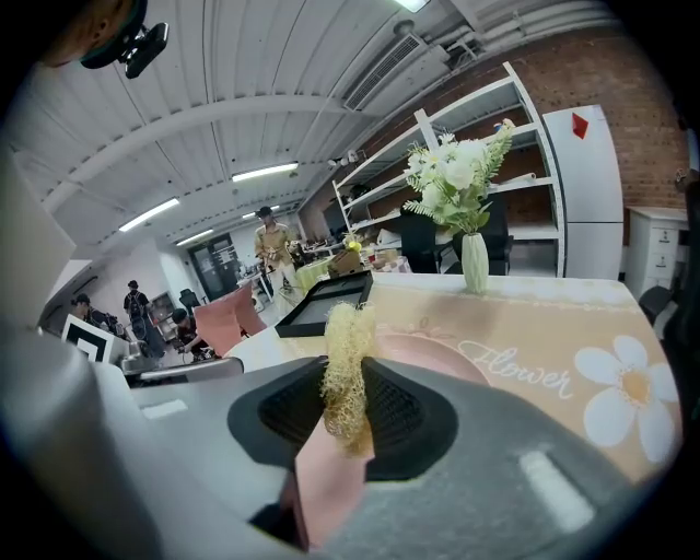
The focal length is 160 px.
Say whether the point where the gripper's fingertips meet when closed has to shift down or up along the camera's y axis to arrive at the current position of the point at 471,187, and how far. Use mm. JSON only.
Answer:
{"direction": "up", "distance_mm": 178}

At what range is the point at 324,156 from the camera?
326.7 centimetres

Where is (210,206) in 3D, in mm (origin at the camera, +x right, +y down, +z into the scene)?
(-3369, -1713, 3239)

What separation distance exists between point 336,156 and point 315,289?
153.81 inches

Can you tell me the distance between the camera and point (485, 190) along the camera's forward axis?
181 mm

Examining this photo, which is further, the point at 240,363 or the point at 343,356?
the point at 240,363

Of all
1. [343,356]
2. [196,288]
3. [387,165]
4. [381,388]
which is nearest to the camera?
[381,388]

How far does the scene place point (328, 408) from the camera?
96 millimetres

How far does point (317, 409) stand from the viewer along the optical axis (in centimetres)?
9.3

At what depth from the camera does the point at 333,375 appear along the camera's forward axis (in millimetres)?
99

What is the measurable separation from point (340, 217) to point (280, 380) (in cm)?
380.0

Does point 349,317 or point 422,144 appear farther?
point 422,144

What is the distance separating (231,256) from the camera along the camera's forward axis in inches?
178.83

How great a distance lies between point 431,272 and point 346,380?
1.459m

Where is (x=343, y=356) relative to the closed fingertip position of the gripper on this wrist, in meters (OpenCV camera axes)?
(0.005, 0.001, -0.003)

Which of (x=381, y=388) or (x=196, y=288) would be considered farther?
(x=196, y=288)

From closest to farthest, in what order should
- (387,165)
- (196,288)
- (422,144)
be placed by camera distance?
(422,144) → (387,165) → (196,288)

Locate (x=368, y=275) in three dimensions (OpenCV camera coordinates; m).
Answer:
(0.072, 0.000, 0.542)

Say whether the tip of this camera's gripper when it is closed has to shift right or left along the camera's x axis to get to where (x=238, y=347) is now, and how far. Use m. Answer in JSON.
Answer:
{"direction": "left", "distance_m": 0.309}

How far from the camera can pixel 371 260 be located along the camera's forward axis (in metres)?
1.393

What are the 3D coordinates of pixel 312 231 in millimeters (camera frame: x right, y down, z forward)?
(-1102, -1417, 5183)

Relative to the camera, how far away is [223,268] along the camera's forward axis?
4451mm

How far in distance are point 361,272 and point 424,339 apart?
0.409 metres

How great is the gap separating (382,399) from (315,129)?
3306 millimetres

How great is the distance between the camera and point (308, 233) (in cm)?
527.3

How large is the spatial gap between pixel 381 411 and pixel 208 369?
0.156m

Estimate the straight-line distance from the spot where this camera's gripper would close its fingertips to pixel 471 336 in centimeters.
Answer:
23.2
